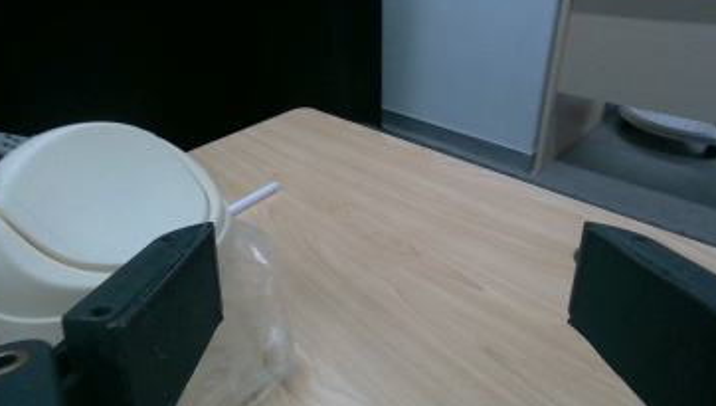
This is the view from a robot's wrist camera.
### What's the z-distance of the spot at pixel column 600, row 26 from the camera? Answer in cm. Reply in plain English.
Seen from the camera, the spot at pixel column 600, row 26 lies at a depth of 129.9cm.

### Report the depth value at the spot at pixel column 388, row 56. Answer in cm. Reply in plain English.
The spot at pixel column 388, row 56 is at a depth of 190.3cm.

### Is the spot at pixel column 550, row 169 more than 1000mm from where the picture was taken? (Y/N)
Y

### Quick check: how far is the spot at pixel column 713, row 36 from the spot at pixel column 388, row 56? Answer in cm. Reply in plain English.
The 3D distance between the spot at pixel column 713, row 36 and the spot at pixel column 388, row 56 comes to 113.0cm.

